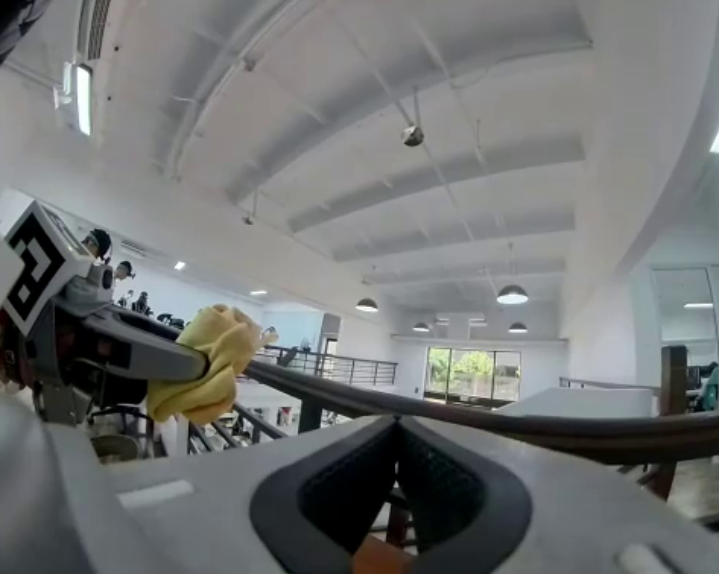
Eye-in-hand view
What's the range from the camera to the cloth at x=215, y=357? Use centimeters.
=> approximately 17.8 cm
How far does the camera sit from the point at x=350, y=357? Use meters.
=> approximately 5.979 m
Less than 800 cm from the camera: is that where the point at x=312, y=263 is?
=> yes
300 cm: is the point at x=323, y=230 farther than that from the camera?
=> yes
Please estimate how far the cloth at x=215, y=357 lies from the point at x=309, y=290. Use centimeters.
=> approximately 561.5 cm
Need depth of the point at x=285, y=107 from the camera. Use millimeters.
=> approximately 2486 mm
